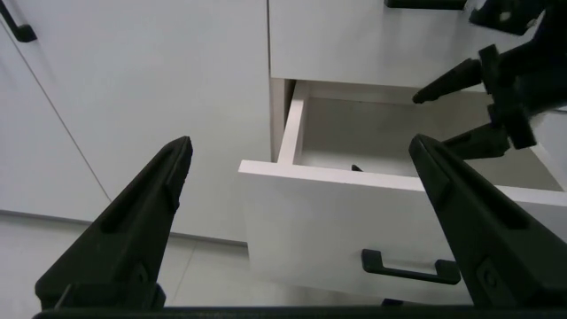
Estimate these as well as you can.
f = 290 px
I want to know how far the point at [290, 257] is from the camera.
~14.1 inches
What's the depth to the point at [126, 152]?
~21.2 inches
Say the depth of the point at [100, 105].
~18.8 inches
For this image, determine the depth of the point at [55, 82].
~18.3 inches
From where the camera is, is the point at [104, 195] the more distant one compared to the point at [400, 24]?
yes
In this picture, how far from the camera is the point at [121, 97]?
~18.2 inches
